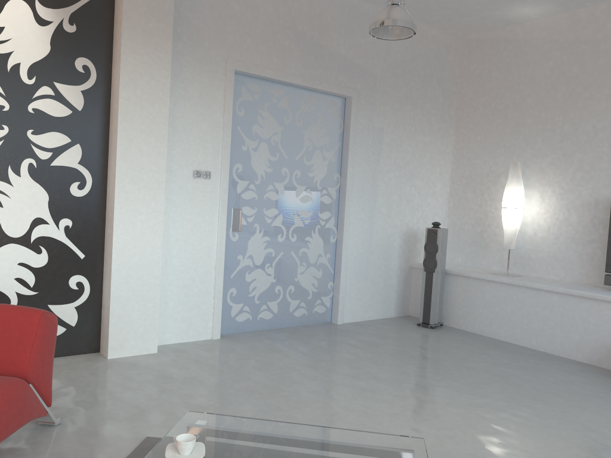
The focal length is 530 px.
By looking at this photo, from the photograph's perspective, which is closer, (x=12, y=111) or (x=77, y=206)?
(x=12, y=111)

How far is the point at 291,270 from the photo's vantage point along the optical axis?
18.0 ft

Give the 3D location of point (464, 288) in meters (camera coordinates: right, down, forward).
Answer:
(1.77, 0.67, 5.89)

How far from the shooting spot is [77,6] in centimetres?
397

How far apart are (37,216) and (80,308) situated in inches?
31.0

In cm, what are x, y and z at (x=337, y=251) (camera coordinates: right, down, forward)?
(35, 25, 582)

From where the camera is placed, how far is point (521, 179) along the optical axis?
224 inches

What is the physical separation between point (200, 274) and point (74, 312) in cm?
109

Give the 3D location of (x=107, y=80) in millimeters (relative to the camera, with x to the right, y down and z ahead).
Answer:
(-1553, -1161, 4143)

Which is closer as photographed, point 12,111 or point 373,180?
point 12,111

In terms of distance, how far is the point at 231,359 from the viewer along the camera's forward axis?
430cm

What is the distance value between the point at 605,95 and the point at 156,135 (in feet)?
14.4

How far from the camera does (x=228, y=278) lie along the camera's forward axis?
5038mm

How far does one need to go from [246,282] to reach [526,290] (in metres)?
2.80

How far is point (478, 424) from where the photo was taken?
10.8ft

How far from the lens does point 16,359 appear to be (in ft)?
8.44

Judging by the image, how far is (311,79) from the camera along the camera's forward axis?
5.31 m

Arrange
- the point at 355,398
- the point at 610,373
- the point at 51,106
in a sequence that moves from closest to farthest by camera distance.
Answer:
the point at 355,398 → the point at 51,106 → the point at 610,373

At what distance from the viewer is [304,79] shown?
5.26 meters

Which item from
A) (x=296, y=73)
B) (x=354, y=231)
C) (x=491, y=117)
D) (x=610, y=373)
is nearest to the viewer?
(x=610, y=373)

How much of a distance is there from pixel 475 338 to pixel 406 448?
3.56m

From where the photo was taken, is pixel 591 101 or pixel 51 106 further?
pixel 591 101

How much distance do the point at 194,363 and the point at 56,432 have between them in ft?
4.56
